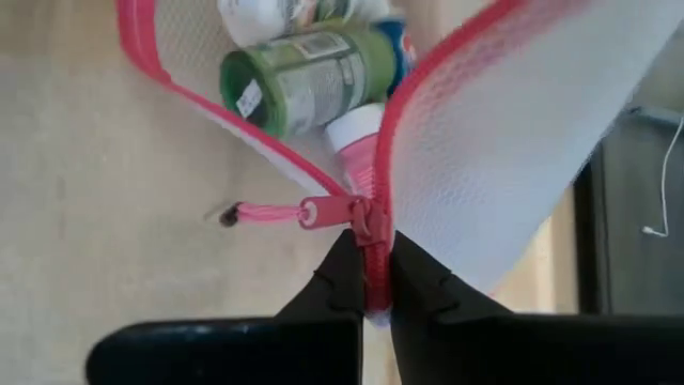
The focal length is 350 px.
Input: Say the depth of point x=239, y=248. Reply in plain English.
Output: Its depth is about 20.3 centimeters.
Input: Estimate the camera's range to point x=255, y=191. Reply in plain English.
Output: Close to 21.1 centimeters.
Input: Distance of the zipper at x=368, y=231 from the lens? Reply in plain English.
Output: 9.4 centimeters.
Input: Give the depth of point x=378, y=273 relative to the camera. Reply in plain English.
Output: 8.9 centimeters.
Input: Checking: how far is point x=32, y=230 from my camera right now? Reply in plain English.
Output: Roughly 16.4 centimeters.
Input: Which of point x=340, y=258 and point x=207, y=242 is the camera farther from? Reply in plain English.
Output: It's point x=207, y=242.
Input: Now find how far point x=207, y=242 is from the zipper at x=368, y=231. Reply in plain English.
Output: Roughly 13.3 centimeters.
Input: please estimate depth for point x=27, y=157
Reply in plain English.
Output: 16.7 centimeters.
